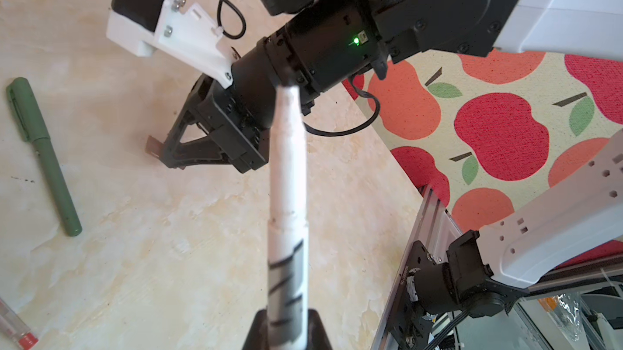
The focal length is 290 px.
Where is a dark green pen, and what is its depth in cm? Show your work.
Location: (19, 93)
Edge pixels: (14, 80), (74, 236)
Size in the image = sqrt((74 - 14)^2 + (236 - 80)^2) = 167 px
Real size ≈ 13.6 cm
Distance = focal length * real size / size in the image = 290 * 13.6 / 167 = 23.6 cm
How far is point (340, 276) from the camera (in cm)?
39.4
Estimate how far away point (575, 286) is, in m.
0.60
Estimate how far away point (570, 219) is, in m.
0.29
